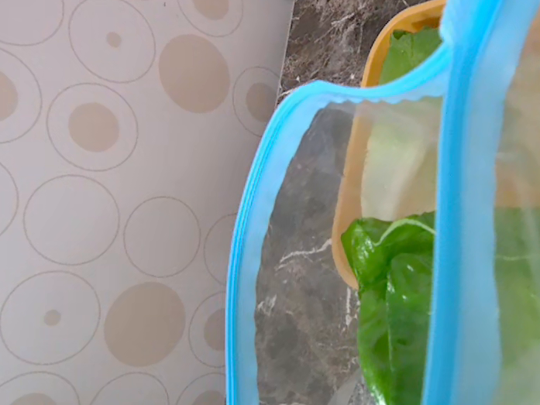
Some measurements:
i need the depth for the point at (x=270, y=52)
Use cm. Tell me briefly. Depth: 86.9cm.
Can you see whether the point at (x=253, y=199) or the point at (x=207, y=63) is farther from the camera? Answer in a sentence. The point at (x=207, y=63) is more distant.
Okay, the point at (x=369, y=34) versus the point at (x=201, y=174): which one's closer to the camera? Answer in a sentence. The point at (x=369, y=34) is the nearer one.
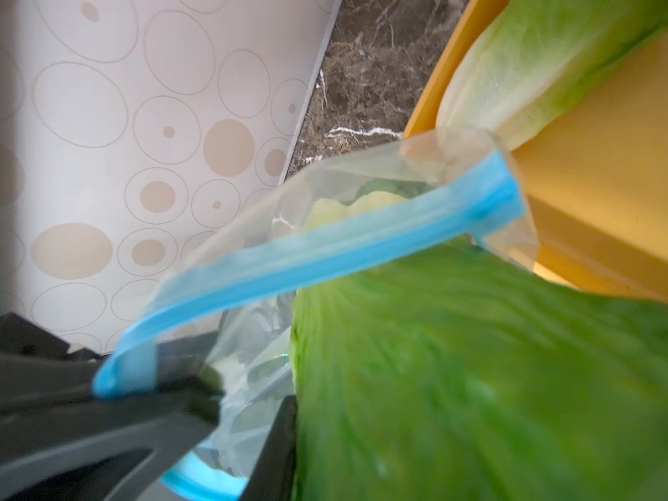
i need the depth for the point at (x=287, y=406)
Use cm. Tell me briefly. Depth: 8.3cm.
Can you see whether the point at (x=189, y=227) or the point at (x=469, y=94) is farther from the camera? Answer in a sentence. The point at (x=189, y=227) is more distant.
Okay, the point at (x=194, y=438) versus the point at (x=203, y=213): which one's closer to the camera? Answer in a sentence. The point at (x=194, y=438) is the nearer one.
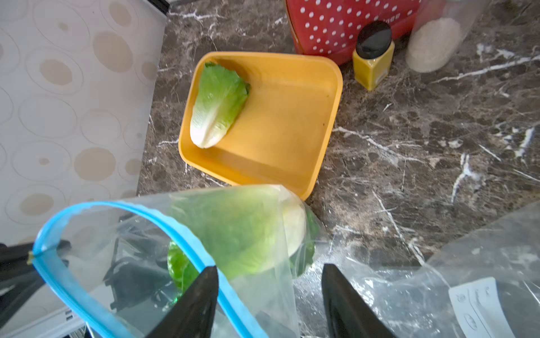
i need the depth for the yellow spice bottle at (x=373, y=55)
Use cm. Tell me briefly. Depth: 26.0cm.
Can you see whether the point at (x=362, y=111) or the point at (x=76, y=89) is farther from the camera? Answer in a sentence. The point at (x=76, y=89) is more distant.
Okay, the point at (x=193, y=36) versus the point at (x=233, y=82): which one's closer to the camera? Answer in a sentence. The point at (x=233, y=82) is the nearer one.
